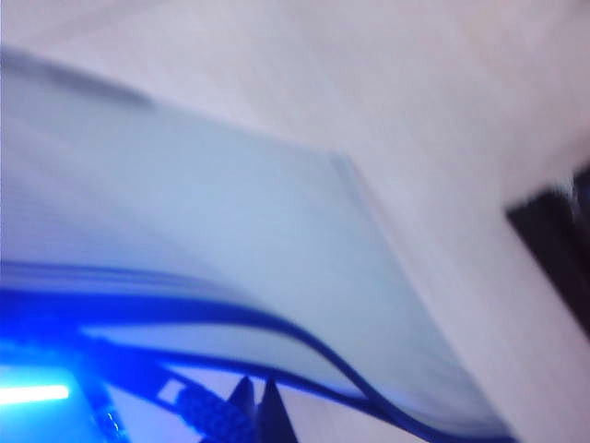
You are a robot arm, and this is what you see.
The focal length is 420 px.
depth to point 471,255 ... 13 in
point 6,150 camera range ... 13 in
camera depth of point 90,245 ... 12 in
point 312,17 depth (from camera) ... 15 in
direct distance point 90,245–point 292,321 ... 6 in
distance camera to point 195,72 ... 14 in
further back: point 292,321 or point 325,91 ... Point 325,91
